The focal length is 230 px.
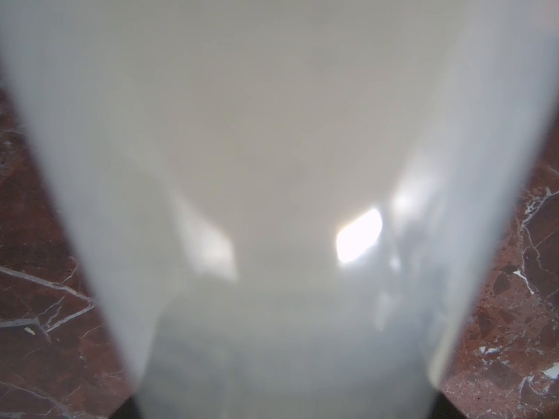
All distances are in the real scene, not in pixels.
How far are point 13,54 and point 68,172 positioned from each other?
0.076 meters

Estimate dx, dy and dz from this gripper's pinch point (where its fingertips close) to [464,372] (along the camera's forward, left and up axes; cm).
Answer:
(10.4, -15.8, -8.3)

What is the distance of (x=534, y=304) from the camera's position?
18.4 cm

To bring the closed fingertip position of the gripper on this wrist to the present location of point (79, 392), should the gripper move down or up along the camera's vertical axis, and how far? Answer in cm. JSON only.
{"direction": "down", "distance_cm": 10.3}

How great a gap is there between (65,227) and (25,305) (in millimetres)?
77

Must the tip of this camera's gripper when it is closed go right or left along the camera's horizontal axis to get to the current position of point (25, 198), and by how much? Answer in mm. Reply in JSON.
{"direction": "left", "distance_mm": 191}

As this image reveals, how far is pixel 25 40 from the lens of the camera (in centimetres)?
15.9

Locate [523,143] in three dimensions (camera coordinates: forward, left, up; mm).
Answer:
(161, -175, 44)

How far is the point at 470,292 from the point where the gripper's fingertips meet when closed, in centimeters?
17.6

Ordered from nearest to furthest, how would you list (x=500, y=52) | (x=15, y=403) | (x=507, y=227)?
(x=500, y=52) → (x=507, y=227) → (x=15, y=403)

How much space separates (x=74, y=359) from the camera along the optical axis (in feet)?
0.688

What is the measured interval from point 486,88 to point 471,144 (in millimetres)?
35

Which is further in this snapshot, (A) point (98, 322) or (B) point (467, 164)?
(A) point (98, 322)

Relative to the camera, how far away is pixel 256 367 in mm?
79

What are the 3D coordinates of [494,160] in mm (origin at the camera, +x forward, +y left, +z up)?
(163, -156, 33)

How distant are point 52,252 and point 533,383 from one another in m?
0.417

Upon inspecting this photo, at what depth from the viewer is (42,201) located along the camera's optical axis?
0.181 metres

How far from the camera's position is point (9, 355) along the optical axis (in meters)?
0.211

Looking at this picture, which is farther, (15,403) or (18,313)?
(15,403)

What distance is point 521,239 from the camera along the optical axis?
17.3cm

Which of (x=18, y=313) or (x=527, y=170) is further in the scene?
(x=18, y=313)

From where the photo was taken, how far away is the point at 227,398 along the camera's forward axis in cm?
6.3

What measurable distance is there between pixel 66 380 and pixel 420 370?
0.287 metres

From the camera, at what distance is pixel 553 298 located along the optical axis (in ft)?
0.599

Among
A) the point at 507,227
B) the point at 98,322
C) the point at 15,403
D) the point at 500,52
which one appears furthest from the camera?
the point at 15,403

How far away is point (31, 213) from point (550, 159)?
382mm

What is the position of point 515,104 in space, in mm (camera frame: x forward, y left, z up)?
(155, -163, 68)
